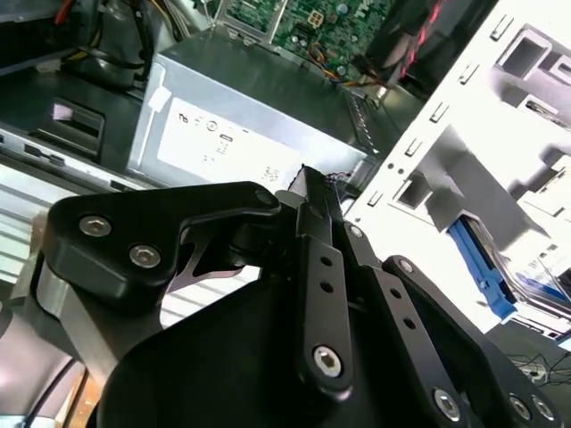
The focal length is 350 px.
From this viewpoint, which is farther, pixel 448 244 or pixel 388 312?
pixel 448 244

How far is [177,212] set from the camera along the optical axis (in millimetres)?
90

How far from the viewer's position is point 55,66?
1.012ft

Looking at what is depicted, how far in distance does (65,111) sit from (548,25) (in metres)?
0.38

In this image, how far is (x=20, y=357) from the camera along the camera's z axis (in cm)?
38.5

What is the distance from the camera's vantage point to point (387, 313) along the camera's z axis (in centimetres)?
8.4

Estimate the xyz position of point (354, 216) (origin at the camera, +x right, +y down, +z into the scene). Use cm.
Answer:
(4.4, 0.3, 22.0)

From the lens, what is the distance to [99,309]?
70mm

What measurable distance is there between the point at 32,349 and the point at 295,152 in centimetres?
39.2

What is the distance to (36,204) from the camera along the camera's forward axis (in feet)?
1.44

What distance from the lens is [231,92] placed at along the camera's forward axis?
0.644 feet

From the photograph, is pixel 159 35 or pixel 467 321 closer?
pixel 467 321

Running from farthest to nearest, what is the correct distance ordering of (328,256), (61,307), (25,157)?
(25,157), (328,256), (61,307)

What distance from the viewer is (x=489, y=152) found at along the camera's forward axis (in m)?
0.36

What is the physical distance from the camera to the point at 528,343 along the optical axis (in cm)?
171.7

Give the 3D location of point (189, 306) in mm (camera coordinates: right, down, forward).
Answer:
(-139, 139, 517)

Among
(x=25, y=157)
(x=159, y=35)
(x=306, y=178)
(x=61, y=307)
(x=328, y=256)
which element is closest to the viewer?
(x=61, y=307)

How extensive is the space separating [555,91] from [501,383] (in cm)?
35.6

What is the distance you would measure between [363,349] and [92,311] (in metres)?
0.06

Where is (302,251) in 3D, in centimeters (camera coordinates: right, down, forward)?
(0.5, 1.1, 9.4)

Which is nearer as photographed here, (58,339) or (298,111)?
(58,339)

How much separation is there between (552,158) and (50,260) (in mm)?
438

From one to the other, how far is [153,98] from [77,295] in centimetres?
15.7
